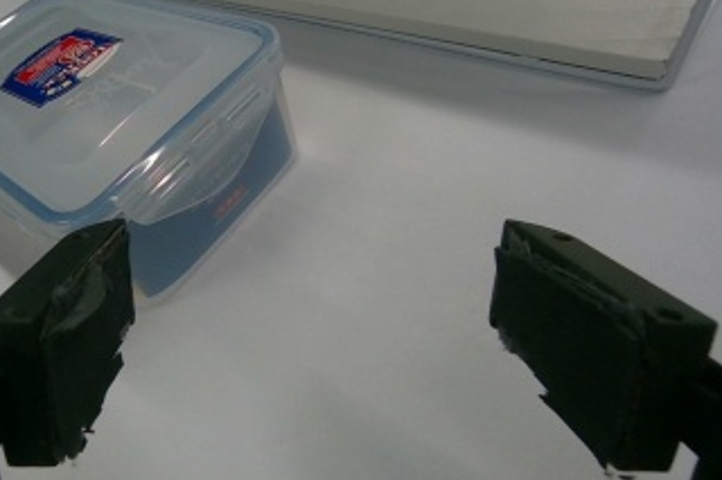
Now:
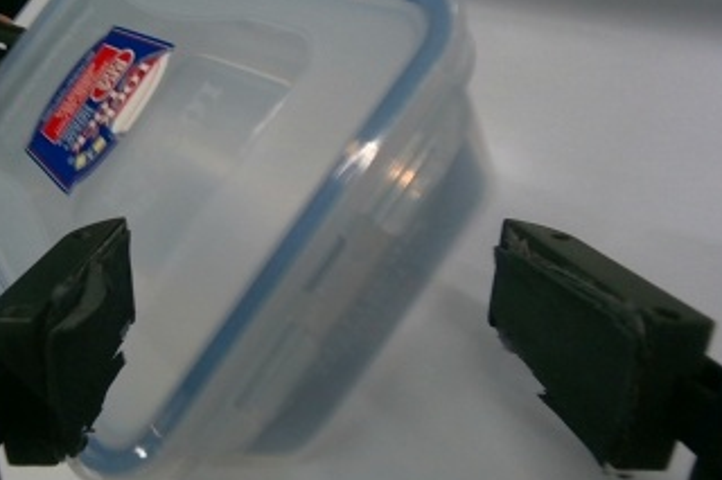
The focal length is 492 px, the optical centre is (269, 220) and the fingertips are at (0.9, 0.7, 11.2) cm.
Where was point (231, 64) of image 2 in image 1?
[157, 47]
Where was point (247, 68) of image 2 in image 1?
[166, 49]
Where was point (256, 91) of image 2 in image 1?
[171, 59]
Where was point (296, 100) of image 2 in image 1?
[192, 71]
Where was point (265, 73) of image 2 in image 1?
[177, 52]
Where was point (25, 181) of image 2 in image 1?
out of view
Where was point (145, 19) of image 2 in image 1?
[101, 26]
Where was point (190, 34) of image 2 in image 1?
[132, 32]
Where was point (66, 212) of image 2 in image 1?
[38, 117]
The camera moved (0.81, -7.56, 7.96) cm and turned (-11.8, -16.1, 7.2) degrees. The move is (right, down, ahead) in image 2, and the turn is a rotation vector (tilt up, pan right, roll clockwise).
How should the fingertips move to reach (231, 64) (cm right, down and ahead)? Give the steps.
Same point in image 1: (157, 47)
Lens distortion: small
Without the rotation = (157, 47) rotated by (11.8, 16.1, -7.2) degrees = (265, -62)
Disparity in y = -62 - 64 = -126 px
Pixels from centre = -62 - 220 = -282 px
Depth = (focal length * move down - pixels from centre * move ahead) / disparity = (492 * (-7.56) - (-282) * 7.96) / (-126) = (-3719.52 - (-2244.72)) / (-126) = -1474.8 / (-126) = 11.7 cm
Right of the camera = (x - centre x) * depth / focal length = (231 - 269) * 11.7 / 492 = -0.9 cm
Down from the camera = (y - centre y) * depth / focal length = (64 - 220) * 11.7 / 492 = -3.7 cm
From the fingertips = (right, down, depth) - fingertips = (-0.9, -3.7, 11.7) - (0.9, 0.7, 11.2) = (-1.8, -4.4, 0.5) cm
Between the fingers? no
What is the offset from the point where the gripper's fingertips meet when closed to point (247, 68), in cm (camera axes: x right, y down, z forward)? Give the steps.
Same point in image 1: (166, 49)
Lens distortion: small
Without the rotation = (166, 49) rotated by (11.8, 16.1, -7.2) degrees = (274, -62)
Disparity in y = -62 - 68 = -130 px
Pixels from centre = -62 - 220 = -282 px
Depth = (focal length * move down - pixels from centre * move ahead) / disparity = (492 * (-7.56) - (-282) * 7.96) / (-130) = (-3719.52 - (-2244.72)) / (-130) = -1474.8 / (-130) = 11.3 cm
Right of the camera = (x - centre x) * depth / focal length = (247 - 269) * 11.3 / 492 = -0.5 cm
Down from the camera = (y - centre y) * depth / focal length = (68 - 220) * 11.3 / 492 = -3.5 cm
From the fingertips = (right, down, depth) - fingertips = (-0.5, -3.5, 11.3) - (0.9, 0.7, 11.2) = (-1.4, -4.2, 0.1) cm
Between the fingers? no
